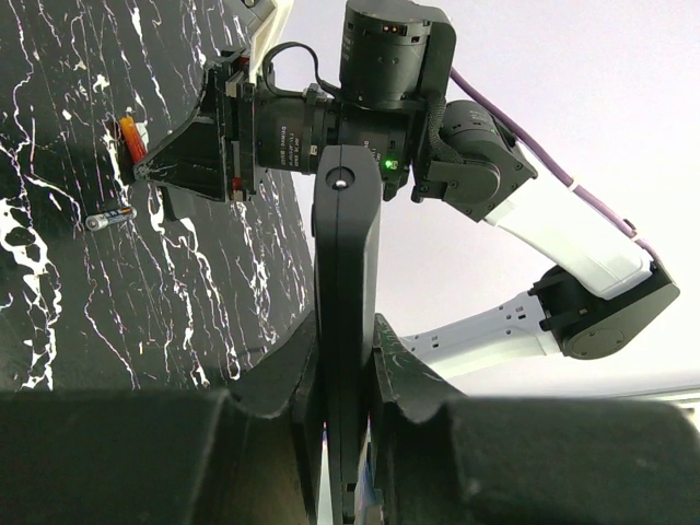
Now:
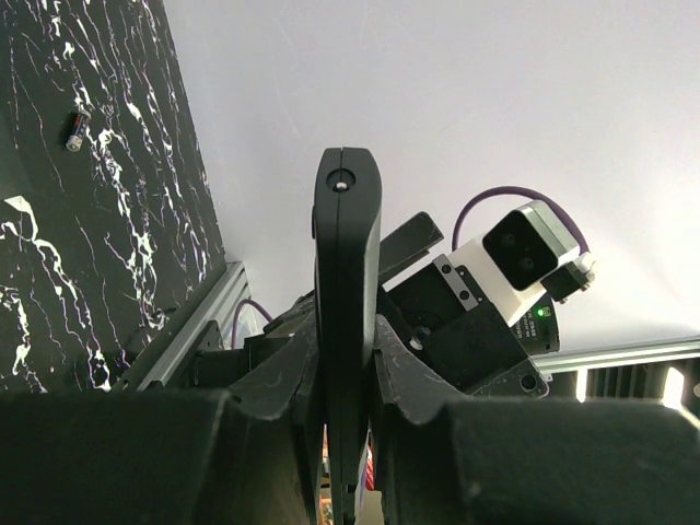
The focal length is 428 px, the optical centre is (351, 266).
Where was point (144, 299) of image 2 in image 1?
[262, 315]
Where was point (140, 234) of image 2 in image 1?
[258, 262]
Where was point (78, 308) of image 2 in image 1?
[219, 311]
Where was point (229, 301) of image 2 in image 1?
hidden
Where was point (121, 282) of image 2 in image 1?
[247, 298]
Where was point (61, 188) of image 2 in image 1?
[210, 217]
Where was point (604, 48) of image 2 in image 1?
[664, 81]
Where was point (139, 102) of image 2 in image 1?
hidden
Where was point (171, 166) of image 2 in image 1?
[278, 212]
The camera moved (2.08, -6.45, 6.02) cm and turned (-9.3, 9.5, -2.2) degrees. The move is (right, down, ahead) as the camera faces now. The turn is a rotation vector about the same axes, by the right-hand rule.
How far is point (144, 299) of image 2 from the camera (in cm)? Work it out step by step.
Match in image 1: (262, 315)
Lens distortion: small
Without the rotation = (262, 315) rotated by (9.3, -9.5, 2.2) degrees = (185, 241)
Disparity in y = 241 − 299 = -58 px
Pixels from centre = 241 − 266 = -25 px
Depth = (focal length × move down − pixels from centre × move ahead) / disparity = (428 × (-6.45) − (-25) × 6.02) / (-58) = (-2760.6 − (-150.5)) / (-58) = -2610.1 / (-58) = 45.0 cm
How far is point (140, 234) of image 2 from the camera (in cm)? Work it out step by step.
Match in image 1: (258, 262)
Lens distortion: small
Without the rotation = (258, 262) rotated by (9.3, -9.5, 2.2) degrees = (179, 184)
Disparity in y = 184 − 234 = -50 px
Pixels from centre = 184 − 266 = -82 px
Depth = (focal length × move down − pixels from centre × move ahead) / disparity = (428 × (-6.45) − (-82) × 6.02) / (-50) = (-2760.6 − (-493.64)) / (-50) = -2266.96 / (-50) = 45.3 cm
